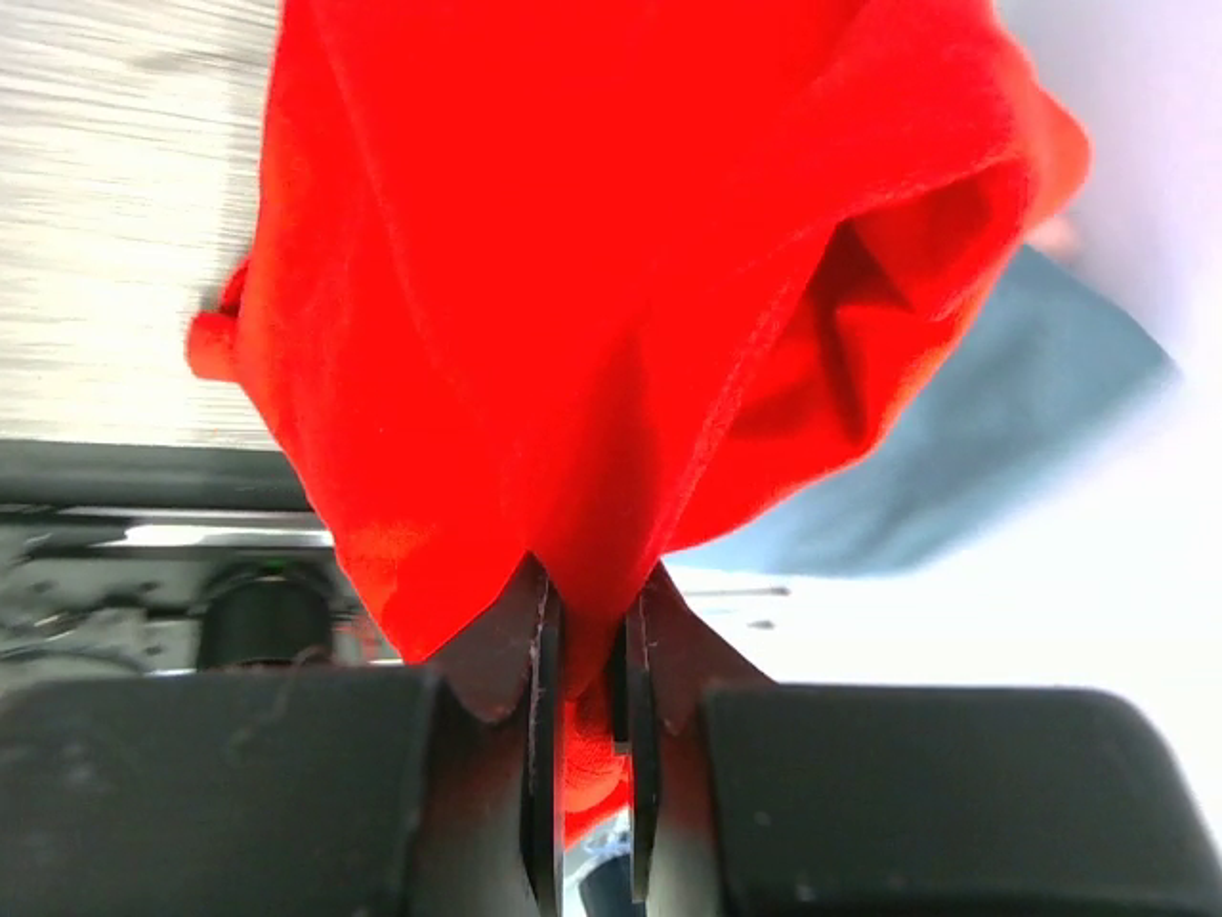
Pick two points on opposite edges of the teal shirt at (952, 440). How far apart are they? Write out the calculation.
True size ≈ 19.1 cm
Opposite edges: (802, 573), (1110, 302)
Size in pixels = √((1110 − 802)² + (573 − 302)²) = 410 px
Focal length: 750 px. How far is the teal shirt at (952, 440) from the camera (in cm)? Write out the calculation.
Distance from the camera = focal length × true size ÷ size in pixels = 750 × 19.1 ÷ 410 = 34.9 cm
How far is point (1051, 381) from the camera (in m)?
0.300
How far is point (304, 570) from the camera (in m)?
0.349
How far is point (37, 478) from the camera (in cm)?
30.6
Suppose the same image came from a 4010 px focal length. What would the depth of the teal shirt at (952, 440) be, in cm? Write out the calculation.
Distance from the camera = focal length × true size ÷ size in pixels = 4010 × 19.1 ÷ 410 = 186.8 cm
